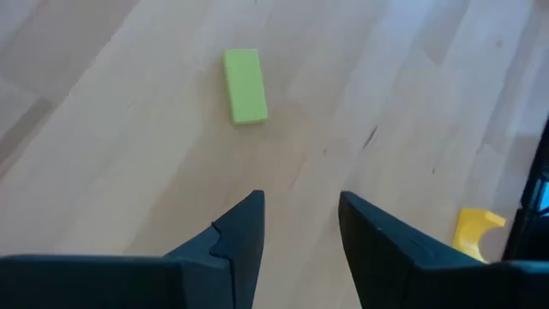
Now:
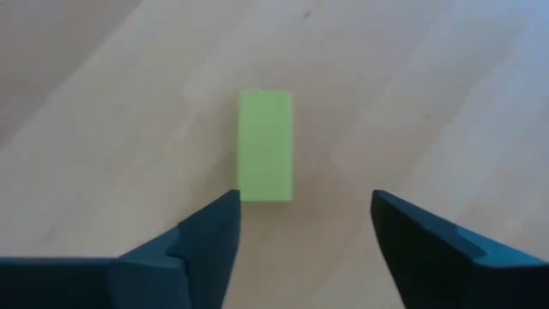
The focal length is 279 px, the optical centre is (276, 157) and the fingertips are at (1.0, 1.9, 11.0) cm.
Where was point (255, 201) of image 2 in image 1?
[244, 121]
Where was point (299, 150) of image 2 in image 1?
[267, 91]
